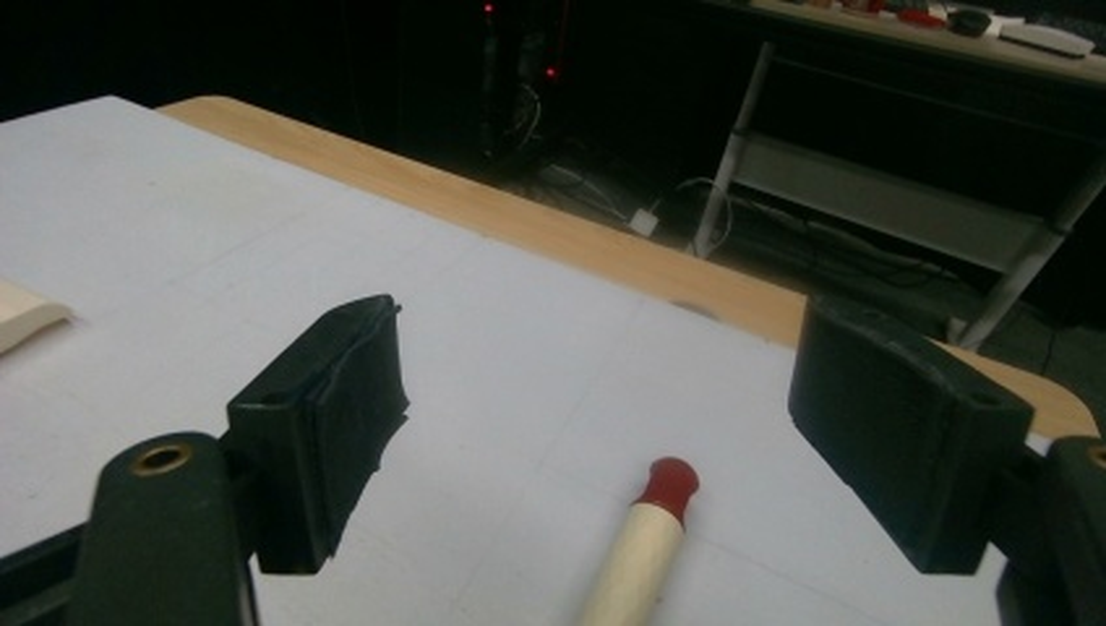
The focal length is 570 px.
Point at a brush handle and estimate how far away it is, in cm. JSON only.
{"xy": [648, 543], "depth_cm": 21.2}
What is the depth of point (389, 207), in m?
0.414
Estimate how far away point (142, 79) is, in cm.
112.4
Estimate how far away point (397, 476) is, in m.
0.245
